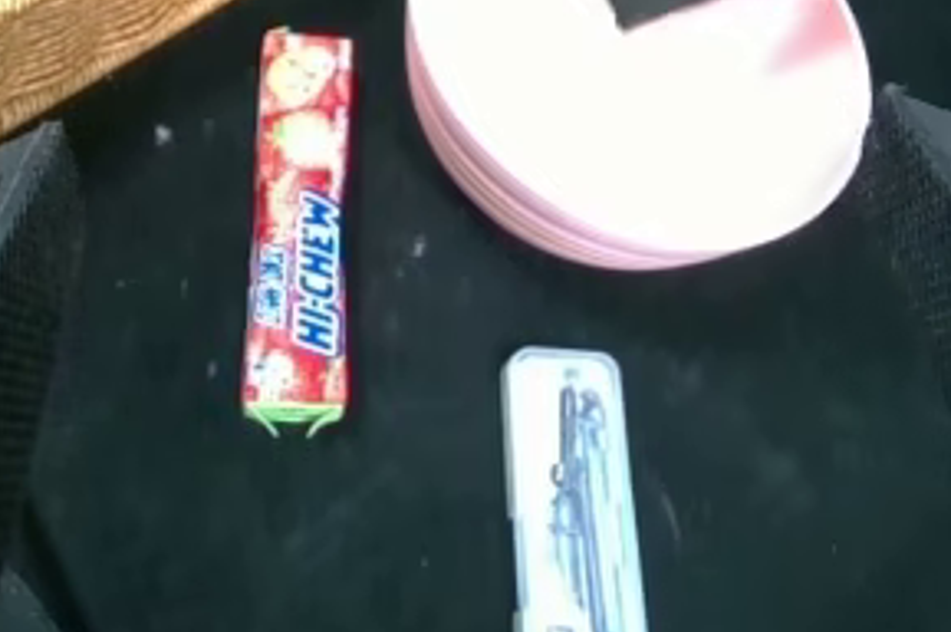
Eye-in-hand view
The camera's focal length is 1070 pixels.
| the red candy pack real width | 25 millimetres |
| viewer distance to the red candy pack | 347 millimetres |
